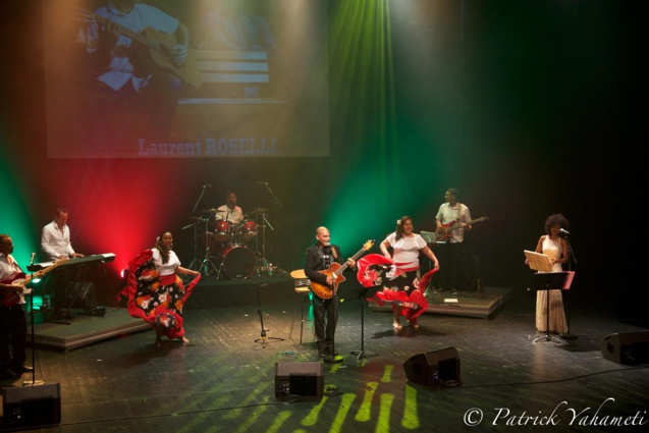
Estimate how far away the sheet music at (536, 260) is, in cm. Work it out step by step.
Endpoints: (525, 260), (552, 266)
Physical span: about 36.1 cm
Apparent span = sqrt((552 - 525)^2 + (266 - 260)^2) = 28 px
Focal length: about 690 px
Distance from the camera = focal length * physical span / apparent span = 690 * 36.1 / 28 = 889.6 cm
